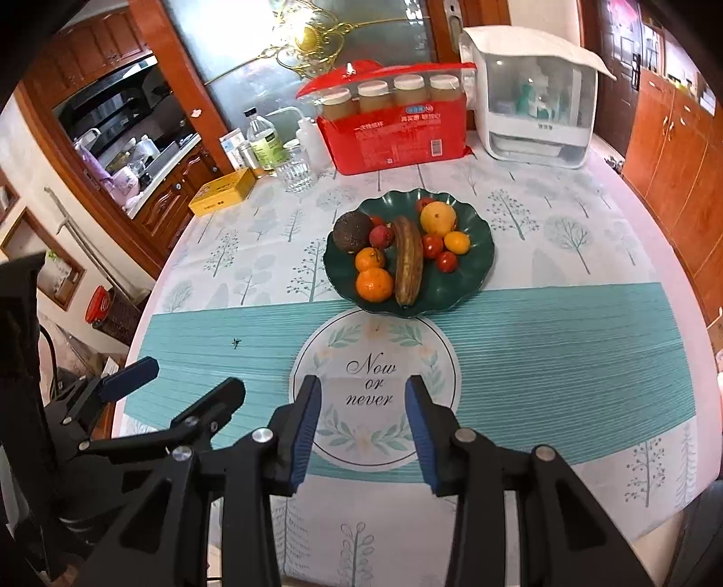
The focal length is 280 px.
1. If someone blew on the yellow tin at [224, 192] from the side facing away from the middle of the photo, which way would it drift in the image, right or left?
right
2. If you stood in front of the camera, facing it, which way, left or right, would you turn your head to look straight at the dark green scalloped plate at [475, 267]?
left
